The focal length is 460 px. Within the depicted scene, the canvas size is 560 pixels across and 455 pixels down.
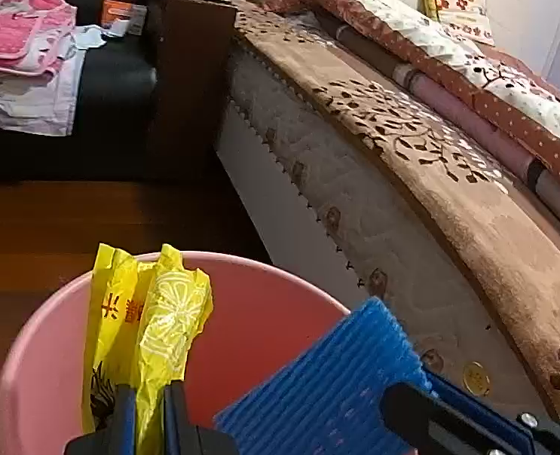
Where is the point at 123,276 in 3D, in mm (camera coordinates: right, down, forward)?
(-50, 15, 141)

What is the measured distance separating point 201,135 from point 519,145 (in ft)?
2.732

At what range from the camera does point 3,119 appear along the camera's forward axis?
95.3 cm

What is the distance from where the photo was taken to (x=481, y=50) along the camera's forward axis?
5.906 feet

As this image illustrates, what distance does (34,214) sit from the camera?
1057 millimetres

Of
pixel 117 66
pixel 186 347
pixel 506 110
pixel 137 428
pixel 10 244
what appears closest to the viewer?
pixel 137 428

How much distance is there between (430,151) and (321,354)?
607 mm

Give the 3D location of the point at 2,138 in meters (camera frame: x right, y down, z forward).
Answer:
(-0.700, -0.251, 1.038)

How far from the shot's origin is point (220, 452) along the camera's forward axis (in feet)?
0.287

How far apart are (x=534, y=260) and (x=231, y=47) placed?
95.9 cm

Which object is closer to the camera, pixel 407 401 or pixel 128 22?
pixel 407 401

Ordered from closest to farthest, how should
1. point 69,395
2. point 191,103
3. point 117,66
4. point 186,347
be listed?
point 186,347 < point 69,395 < point 117,66 < point 191,103

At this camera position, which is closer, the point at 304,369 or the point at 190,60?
the point at 304,369

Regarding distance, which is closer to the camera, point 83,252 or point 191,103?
point 83,252

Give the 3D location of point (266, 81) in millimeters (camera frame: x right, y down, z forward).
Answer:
(-18, -335, 1042)

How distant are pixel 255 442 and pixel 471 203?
0.523 m

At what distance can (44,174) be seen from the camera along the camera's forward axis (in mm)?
1146

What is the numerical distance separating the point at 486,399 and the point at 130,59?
42.59 inches

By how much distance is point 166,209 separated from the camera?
1.224 meters

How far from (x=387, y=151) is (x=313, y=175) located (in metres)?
0.211

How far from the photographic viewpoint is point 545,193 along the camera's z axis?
0.692 meters

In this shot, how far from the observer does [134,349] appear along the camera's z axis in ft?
0.423

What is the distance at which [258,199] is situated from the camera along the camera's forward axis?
108.6 cm
